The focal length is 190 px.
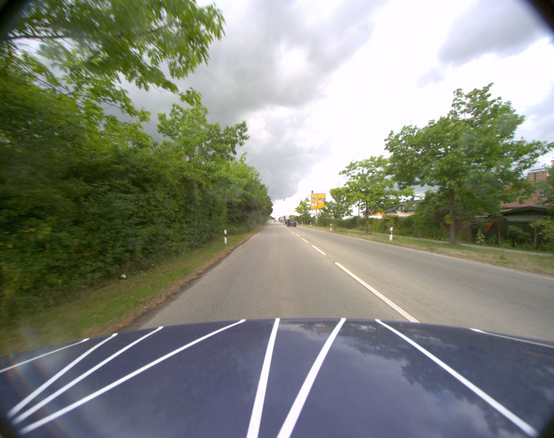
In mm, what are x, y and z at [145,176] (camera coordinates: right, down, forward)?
(-4037, -1356, 5927)

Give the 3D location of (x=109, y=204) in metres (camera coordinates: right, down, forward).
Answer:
(-3.91, -0.39, 4.52)

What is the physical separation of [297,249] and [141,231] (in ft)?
22.9

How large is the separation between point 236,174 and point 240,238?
21.5ft

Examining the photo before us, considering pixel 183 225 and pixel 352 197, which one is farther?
pixel 352 197

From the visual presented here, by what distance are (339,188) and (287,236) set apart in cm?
690

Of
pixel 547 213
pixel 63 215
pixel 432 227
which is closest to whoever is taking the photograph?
pixel 63 215

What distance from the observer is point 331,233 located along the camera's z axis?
22308 millimetres

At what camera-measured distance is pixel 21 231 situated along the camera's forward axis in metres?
3.29

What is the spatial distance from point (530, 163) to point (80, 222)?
1505 centimetres

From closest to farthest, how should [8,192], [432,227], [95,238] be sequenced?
[8,192]
[95,238]
[432,227]

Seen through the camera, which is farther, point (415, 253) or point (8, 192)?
point (415, 253)

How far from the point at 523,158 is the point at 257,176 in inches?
705

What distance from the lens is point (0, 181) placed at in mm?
3196

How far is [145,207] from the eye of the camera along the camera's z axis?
20.2 ft

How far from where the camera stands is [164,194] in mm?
6931

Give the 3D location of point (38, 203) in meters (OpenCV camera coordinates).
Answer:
(-4.18, -0.31, 3.39)

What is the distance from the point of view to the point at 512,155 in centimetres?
845

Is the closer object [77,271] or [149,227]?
[77,271]

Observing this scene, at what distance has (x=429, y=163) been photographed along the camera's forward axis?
430 inches

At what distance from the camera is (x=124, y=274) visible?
17.5ft

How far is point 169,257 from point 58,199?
4.16 m

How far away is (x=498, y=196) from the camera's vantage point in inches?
325
